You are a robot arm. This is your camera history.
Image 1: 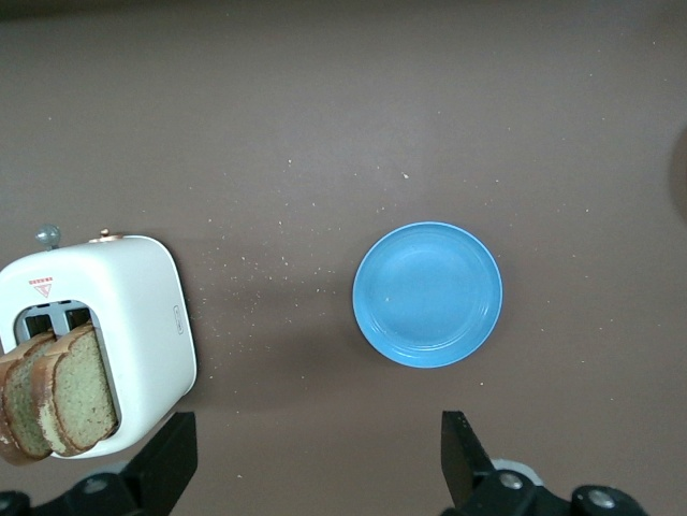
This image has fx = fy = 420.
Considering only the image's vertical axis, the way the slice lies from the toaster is down.
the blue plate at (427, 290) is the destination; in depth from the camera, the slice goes farther
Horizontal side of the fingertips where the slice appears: left
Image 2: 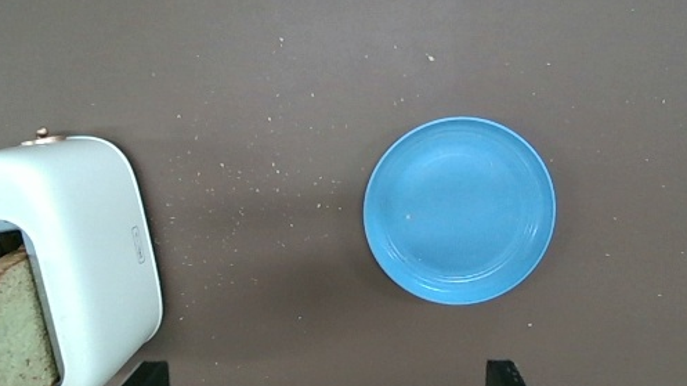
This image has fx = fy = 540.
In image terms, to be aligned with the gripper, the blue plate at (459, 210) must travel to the left.
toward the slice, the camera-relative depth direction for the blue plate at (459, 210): closer
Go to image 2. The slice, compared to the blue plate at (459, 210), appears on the left side in the image.
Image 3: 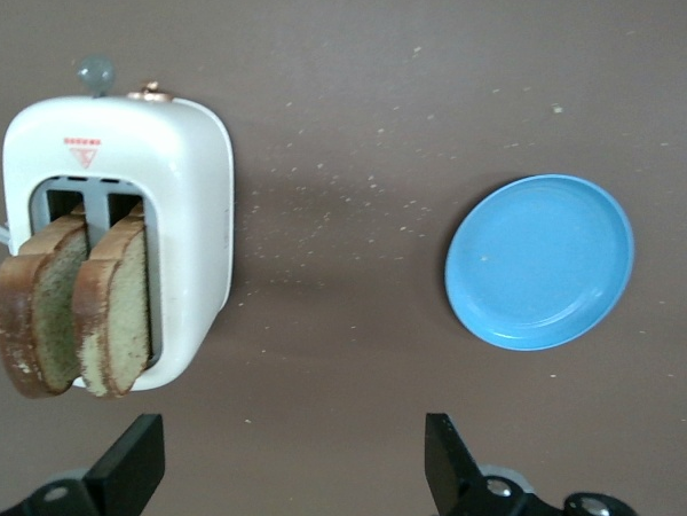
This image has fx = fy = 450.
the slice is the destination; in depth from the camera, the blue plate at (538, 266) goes closer
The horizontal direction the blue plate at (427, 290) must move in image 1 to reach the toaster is left.
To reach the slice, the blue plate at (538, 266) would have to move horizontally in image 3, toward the left.
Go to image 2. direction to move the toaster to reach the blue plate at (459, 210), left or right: right
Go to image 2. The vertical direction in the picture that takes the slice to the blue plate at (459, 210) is up.
